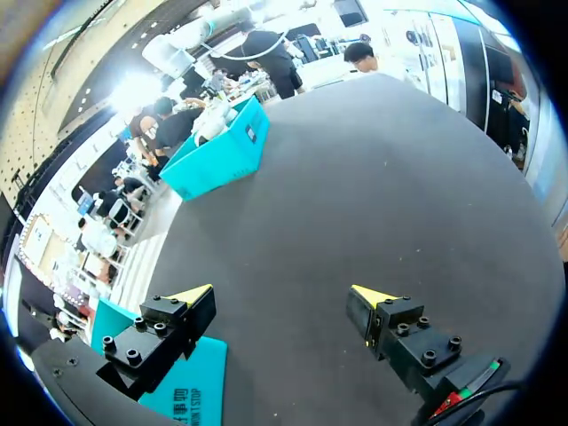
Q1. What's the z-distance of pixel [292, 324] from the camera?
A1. 8.6 inches

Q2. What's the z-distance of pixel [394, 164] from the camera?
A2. 11.9 inches

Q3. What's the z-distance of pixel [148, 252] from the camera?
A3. 88.0 inches

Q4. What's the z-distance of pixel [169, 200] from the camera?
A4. 119.7 inches

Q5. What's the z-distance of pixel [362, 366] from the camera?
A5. 5.8 inches

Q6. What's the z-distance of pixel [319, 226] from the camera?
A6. 11.8 inches

